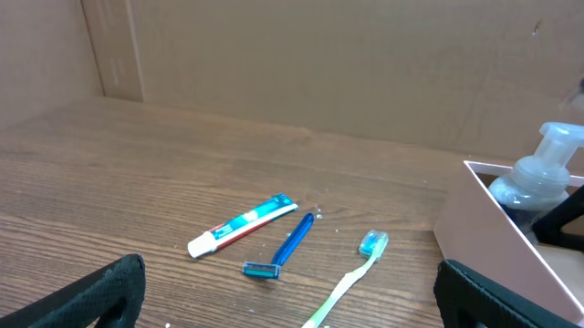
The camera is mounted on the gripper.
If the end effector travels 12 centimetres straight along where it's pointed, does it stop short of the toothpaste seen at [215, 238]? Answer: Yes
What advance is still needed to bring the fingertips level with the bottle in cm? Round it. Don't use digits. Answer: Seventeen centimetres
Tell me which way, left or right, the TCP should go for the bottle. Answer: Right
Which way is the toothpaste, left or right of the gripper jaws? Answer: Left
